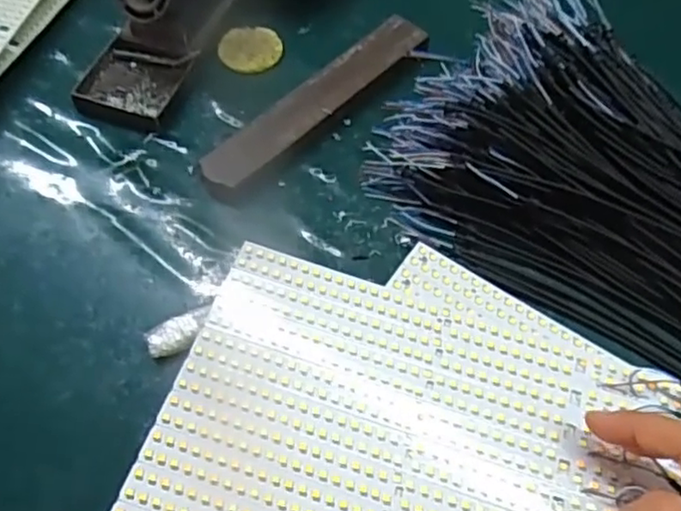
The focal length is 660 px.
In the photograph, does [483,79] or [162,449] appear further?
[483,79]

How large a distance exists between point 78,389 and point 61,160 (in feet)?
0.55

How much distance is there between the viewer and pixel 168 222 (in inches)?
16.91

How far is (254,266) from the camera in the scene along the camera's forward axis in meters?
0.36

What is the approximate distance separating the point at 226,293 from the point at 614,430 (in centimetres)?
19.9

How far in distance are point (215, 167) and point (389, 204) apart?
117 mm

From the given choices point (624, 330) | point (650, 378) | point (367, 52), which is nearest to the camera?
point (650, 378)

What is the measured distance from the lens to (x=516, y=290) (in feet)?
1.33

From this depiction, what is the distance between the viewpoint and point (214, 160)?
43.6cm

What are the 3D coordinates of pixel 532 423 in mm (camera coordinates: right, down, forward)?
(94, 82, 322)

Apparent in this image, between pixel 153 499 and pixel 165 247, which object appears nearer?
pixel 153 499

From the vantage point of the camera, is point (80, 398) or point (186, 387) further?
point (80, 398)

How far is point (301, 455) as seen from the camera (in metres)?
0.31

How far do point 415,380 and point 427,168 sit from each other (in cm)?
15.0

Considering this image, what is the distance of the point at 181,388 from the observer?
322 millimetres

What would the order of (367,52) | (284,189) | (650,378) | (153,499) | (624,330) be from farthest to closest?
(367,52)
(284,189)
(624,330)
(650,378)
(153,499)

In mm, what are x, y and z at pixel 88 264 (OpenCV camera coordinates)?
(-154, 5, 408)

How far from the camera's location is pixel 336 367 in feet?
1.09

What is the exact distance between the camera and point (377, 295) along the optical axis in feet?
1.16

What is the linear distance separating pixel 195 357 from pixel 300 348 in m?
0.05

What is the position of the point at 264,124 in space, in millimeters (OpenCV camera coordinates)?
(-52, -89, 449)

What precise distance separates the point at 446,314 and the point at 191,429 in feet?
0.46

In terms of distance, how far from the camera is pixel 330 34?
524 mm
